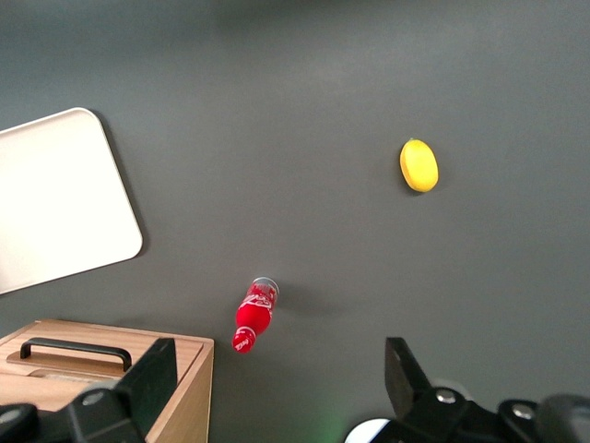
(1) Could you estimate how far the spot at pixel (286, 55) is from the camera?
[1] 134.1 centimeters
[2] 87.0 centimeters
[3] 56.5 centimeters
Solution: [3] 56.5 centimeters
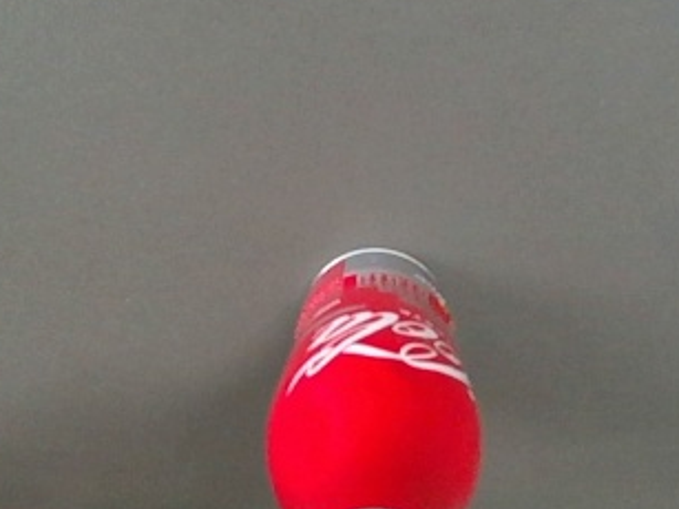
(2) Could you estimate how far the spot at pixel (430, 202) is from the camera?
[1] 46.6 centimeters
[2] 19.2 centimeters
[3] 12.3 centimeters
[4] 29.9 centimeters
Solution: [4] 29.9 centimeters
